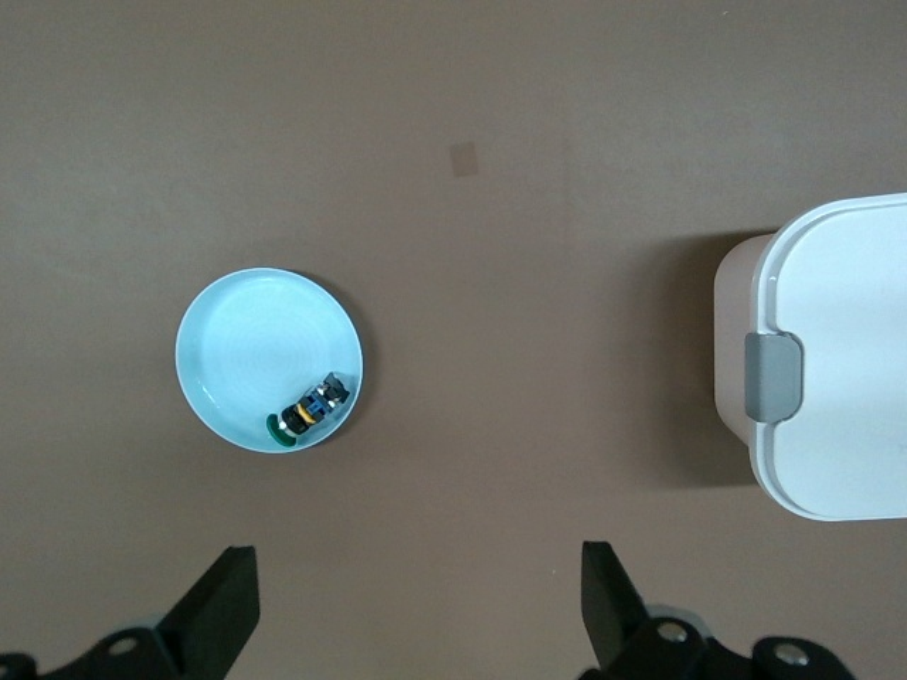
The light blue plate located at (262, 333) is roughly 7.2 in across.
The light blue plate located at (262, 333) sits 21.5 in from the camera.
